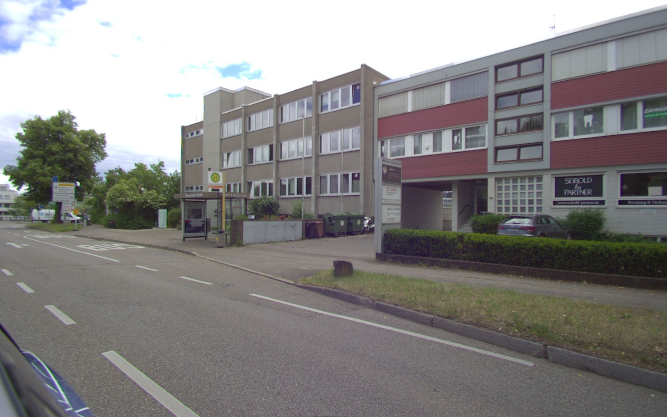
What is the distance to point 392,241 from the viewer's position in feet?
35.6

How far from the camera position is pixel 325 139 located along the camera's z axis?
1142 inches

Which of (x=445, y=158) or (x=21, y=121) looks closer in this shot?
(x=445, y=158)

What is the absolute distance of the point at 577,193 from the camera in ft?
57.7

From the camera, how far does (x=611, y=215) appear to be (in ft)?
54.4

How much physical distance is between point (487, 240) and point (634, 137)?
12.8m

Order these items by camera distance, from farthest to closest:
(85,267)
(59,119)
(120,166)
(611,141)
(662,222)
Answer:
(59,119) → (120,166) → (611,141) → (662,222) → (85,267)

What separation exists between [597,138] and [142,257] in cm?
2067

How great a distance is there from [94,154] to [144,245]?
41556mm

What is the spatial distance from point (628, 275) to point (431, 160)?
632 inches

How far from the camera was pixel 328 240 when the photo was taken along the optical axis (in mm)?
16673

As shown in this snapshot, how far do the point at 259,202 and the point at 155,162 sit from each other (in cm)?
2045

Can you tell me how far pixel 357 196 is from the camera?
1001 inches

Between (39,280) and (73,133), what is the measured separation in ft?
165

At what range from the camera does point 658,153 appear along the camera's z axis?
15.4m

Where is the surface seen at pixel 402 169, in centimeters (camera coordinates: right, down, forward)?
(250, -126, 1174)

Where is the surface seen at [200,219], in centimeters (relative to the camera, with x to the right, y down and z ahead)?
(-713, 65, 1935)

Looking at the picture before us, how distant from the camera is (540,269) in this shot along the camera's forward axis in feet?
26.1

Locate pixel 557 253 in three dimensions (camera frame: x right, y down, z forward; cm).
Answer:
(532, 105, 805)

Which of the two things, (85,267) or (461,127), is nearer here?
(85,267)

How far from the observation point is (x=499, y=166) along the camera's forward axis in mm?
19720

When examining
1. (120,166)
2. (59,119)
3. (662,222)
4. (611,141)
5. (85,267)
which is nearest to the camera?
(85,267)

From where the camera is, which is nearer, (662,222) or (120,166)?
(662,222)
